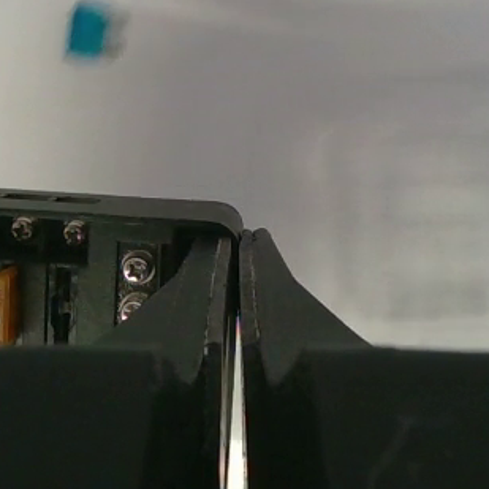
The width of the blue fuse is two centimetres.
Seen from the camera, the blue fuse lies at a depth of twenty-three centimetres.
